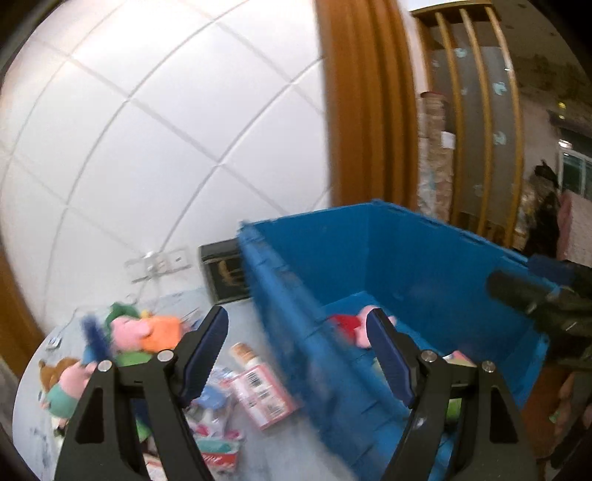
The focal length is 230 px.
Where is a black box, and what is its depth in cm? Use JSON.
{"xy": [226, 274], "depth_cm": 67.5}
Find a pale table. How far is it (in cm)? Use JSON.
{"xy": [296, 444], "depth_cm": 30.3}
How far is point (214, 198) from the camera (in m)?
0.737
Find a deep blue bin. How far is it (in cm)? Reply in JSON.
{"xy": [407, 259], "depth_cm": 54.6}
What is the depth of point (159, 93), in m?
0.512
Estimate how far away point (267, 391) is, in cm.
35.9
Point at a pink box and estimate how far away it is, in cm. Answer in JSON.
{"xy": [263, 392], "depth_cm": 35.7}
